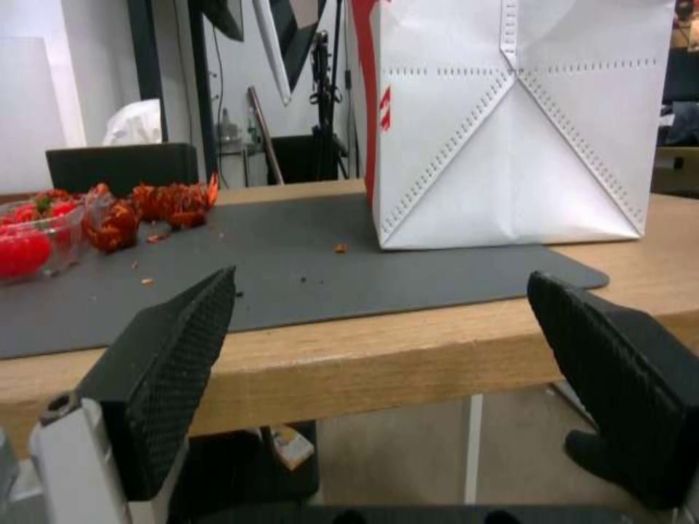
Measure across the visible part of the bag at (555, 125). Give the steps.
Real size ~ 19.7 cm
Edges: (376, 125), (657, 125)
Size in the image = 657 - 376 = 281 px
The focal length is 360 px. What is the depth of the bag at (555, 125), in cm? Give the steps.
Distance from the camera = focal length * real size / size in the image = 360 * 19.7 / 281 = 25.2 cm
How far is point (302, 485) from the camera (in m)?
1.13
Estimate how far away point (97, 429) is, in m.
0.06
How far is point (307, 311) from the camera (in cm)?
19.0
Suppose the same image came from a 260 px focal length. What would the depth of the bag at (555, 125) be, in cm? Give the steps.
Distance from the camera = focal length * real size / size in the image = 260 * 19.7 / 281 = 18.2 cm
